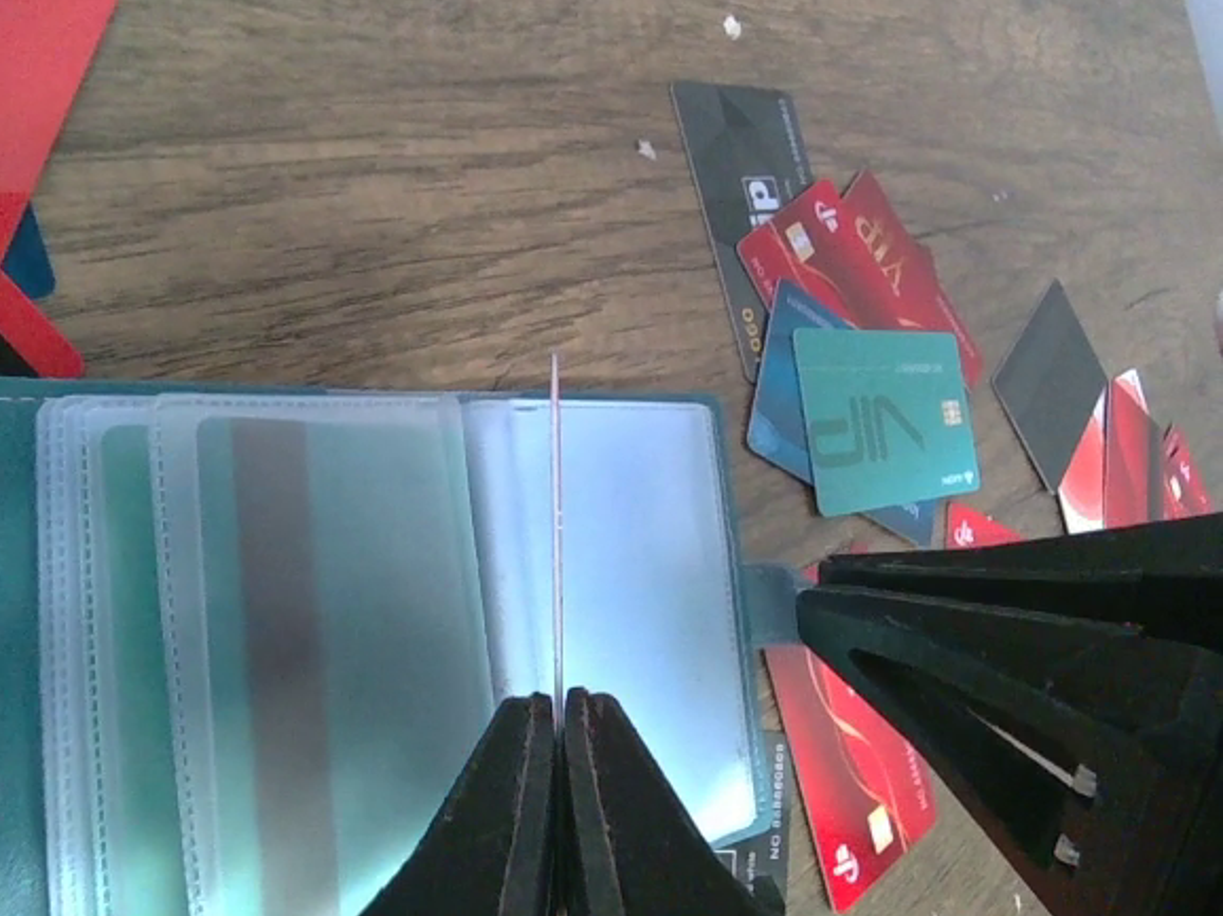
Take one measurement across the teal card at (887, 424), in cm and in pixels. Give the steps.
Actual size: about 5.3 cm
Endpoints: (872, 332), (901, 503)
Apparent size = sqrt((901 - 872)^2 + (503 - 332)^2) = 173 px
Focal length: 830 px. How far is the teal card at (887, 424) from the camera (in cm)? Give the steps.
Depth = focal length * actual size / apparent size = 830 * 5.3 / 173 = 25.4 cm
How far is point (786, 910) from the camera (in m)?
0.202
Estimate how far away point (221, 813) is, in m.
0.115
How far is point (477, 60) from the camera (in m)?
0.187
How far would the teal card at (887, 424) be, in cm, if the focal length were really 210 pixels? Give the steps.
Depth = focal length * actual size / apparent size = 210 * 5.3 / 173 = 6.4 cm
